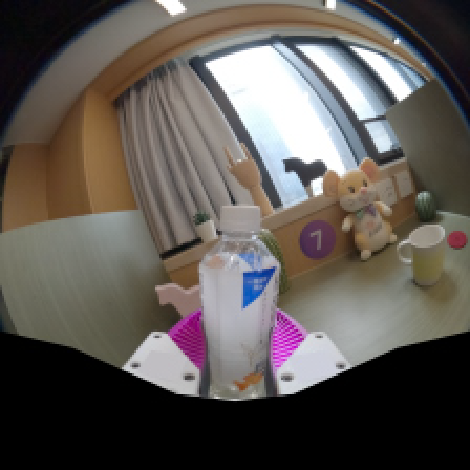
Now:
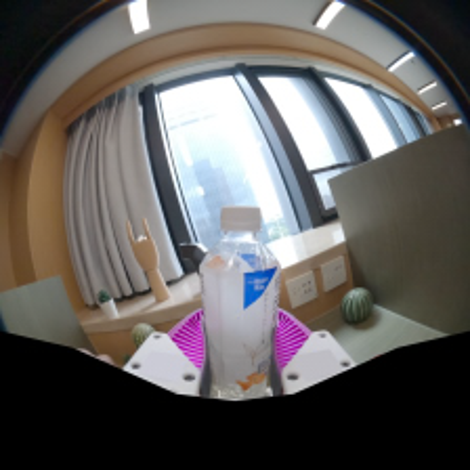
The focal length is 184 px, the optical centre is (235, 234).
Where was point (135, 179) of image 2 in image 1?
[211, 125]
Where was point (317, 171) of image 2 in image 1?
[367, 120]
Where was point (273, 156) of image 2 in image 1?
[327, 108]
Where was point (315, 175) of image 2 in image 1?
[366, 124]
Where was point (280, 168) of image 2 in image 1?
[335, 118]
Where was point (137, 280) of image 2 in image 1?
hidden
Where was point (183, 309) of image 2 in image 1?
[297, 210]
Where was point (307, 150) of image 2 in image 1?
[354, 103]
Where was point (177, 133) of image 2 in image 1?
[236, 91]
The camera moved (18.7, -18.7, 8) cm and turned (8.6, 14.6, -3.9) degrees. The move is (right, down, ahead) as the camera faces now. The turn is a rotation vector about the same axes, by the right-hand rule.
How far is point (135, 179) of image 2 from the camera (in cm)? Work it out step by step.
Match in image 1: (211, 125)
Lens distortion: too large to triangulate
Depth by eye ≈ 78.1 cm
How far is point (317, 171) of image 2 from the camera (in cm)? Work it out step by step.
Match in image 1: (367, 120)
Lens distortion: too large to triangulate
Depth by eye ≈ 106.4 cm
